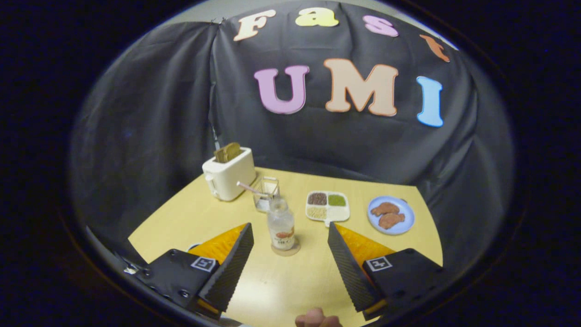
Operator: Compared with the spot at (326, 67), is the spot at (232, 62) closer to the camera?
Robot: No
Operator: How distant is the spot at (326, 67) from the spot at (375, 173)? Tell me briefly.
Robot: Looks like 0.656 m.
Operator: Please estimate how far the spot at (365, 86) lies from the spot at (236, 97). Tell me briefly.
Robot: About 0.703 m.
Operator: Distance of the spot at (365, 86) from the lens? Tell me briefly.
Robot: I'd estimate 0.523 m.
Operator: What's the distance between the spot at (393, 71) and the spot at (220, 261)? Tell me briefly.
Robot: roughly 0.811 m
